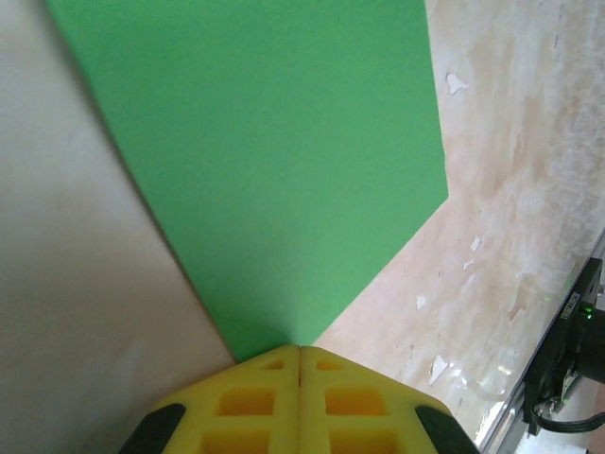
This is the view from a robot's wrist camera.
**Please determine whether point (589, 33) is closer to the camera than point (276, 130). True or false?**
false

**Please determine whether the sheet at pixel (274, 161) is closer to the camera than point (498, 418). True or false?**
true

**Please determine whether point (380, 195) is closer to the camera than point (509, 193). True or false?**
true

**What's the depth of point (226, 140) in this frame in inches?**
2.8 inches

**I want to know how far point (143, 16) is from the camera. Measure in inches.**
2.3 inches

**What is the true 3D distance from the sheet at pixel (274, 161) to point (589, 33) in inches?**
10.5 inches

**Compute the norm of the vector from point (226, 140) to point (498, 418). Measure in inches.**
10.7 inches

